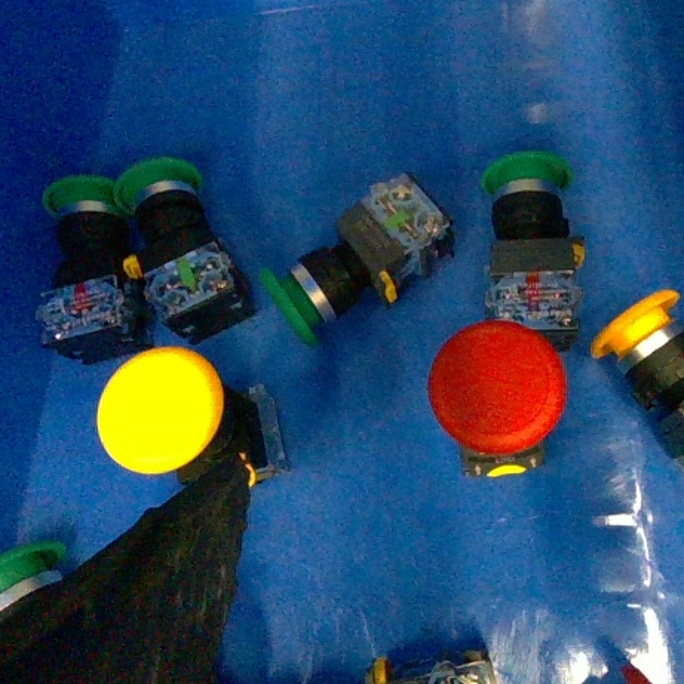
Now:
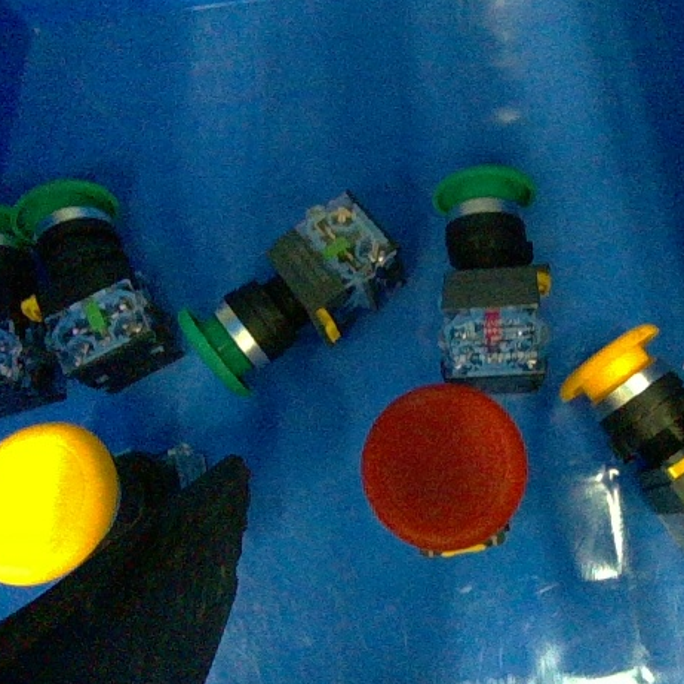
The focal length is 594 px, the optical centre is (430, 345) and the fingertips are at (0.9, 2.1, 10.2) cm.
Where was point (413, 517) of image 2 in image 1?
[470, 421]
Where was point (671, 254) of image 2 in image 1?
out of view
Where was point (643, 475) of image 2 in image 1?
[662, 422]
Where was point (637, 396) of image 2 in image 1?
[658, 349]
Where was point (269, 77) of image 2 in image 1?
[333, 73]
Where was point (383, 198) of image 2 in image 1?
[435, 181]
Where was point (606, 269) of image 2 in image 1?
[633, 247]
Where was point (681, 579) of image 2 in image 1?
out of view
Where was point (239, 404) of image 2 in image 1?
[309, 353]
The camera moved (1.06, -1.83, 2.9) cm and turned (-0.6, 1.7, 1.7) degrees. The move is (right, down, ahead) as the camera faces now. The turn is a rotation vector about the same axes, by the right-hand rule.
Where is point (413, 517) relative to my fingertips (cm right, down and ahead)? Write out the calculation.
Same point in image 1: (470, 421)
Lens distortion: small
Without the rotation = (470, 421) rotated by (0.6, -1.7, -1.7) degrees = (454, 414)
Parallax in y = 414 - 517 = -103 px
Pixels from centre = 414 - 345 = 69 px
Depth = (focal length × move down - pixels from centre × move ahead) / parallax = (594 × (-1.83) - 69 × 2.9) / (-103) = (-1087.02 - 200.1) / (-103) = -1287.12 / (-103) = 12.5 cm
Right of the camera = (x - centre x) × depth / focal length = (413 - 430) × 12.5 / 594 = -0.4 cm
Down from the camera = (y - centre y) × depth / focal length = (517 - 345) × 12.5 / 594 = 3.6 cm
From the fingertips = (right, down, depth) - fingertips = (-0.4, 3.6, 12.5) - (0.9, 2.1, 10.2) = (-1.3, 1.5, 2.3) cm
Would closing now pinch that exact spot? no
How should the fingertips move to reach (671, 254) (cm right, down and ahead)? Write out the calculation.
Same point in image 1: out of view, so can't triangulate
Estimated depth ≈ 22.7 cm
Right of the camera = (x - centre x) × depth / focal length = (671 - 430) × 22.7 / 594 = 9.2 cm
Down from the camera = (y - centre y) × depth / focal length = (254 - 345) × 22.7 / 594 = -3.5 cm
From the fingertips = (right, down, depth) - fingertips = (9.2, -3.5, 22.7) - (0.9, 2.1, 10.2) = (8.3, -5.6, 12.5) cm
Would closing now pinch that exact spot? no
